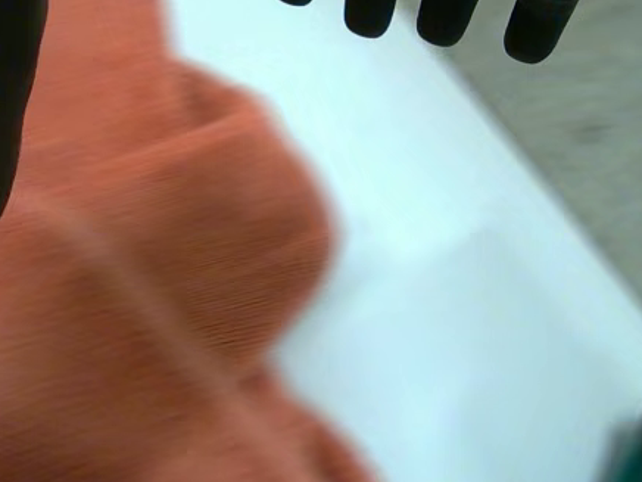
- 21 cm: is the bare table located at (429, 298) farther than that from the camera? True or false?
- True.
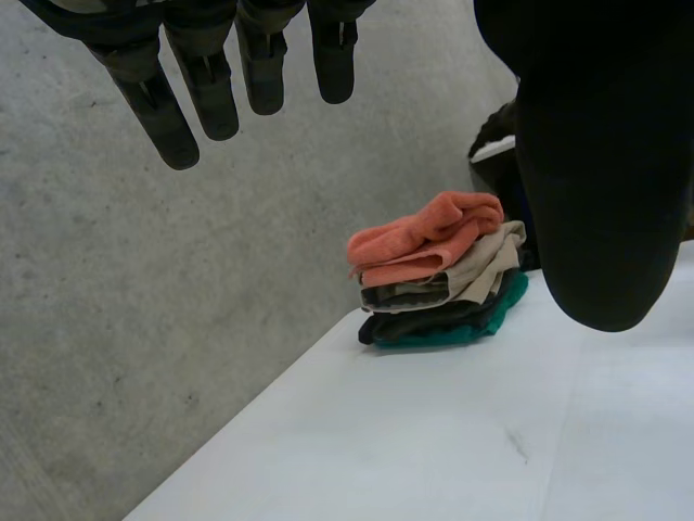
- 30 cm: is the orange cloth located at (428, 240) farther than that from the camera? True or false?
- True.
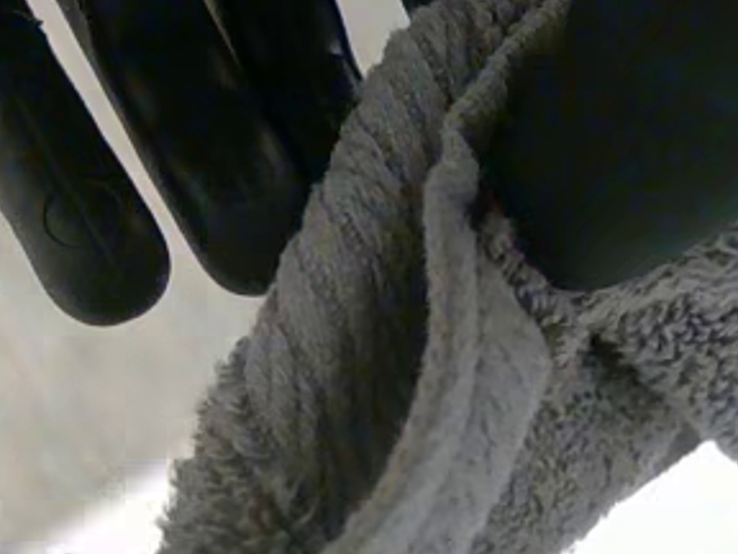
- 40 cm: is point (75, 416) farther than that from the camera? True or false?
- True.
